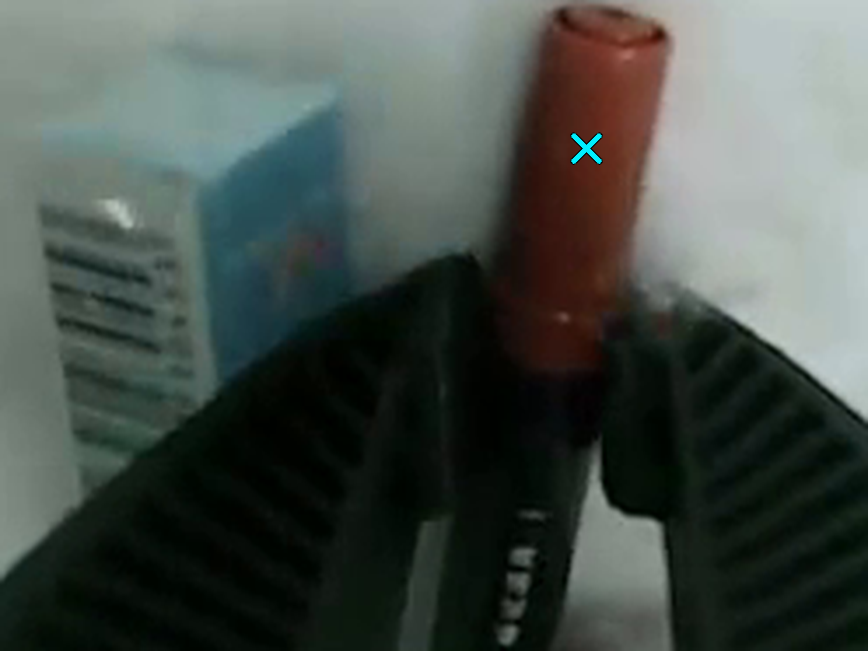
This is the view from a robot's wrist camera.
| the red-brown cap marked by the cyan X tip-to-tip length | 32 mm |
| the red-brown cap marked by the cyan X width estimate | 11 mm |
